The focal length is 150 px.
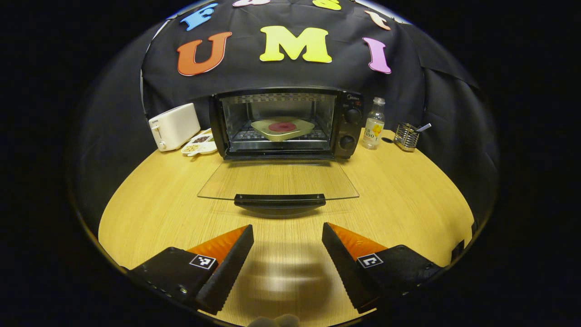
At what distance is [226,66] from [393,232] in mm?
826

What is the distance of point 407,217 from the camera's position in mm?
187

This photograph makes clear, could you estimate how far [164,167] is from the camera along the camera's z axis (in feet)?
1.084

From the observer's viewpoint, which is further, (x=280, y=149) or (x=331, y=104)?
(x=280, y=149)

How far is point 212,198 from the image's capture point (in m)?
0.248

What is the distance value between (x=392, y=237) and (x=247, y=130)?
0.442 m

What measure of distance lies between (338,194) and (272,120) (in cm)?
30.8

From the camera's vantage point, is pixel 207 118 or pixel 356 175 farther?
pixel 207 118

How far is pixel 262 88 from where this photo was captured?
0.239 metres

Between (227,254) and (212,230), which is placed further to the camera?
(212,230)

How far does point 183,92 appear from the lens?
475 millimetres

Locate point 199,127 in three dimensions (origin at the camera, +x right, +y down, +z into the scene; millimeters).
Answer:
(-403, -200, 539)

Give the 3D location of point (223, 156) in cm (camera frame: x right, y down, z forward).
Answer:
(-16.1, -2.9, 33.3)

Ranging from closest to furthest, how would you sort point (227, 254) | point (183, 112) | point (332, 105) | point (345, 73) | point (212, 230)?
point (227, 254) → point (212, 230) → point (332, 105) → point (183, 112) → point (345, 73)

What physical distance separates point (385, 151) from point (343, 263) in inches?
17.22

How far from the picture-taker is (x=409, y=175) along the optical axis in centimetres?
28.8

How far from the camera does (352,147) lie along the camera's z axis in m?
0.311

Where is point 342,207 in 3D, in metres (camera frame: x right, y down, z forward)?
(0.092, 0.080, 0.230)

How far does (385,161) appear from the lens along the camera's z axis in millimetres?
345

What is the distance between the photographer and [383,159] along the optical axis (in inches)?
13.89

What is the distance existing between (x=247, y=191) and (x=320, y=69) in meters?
0.632

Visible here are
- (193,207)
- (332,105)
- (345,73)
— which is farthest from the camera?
(345,73)

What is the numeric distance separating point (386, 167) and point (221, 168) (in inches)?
16.77
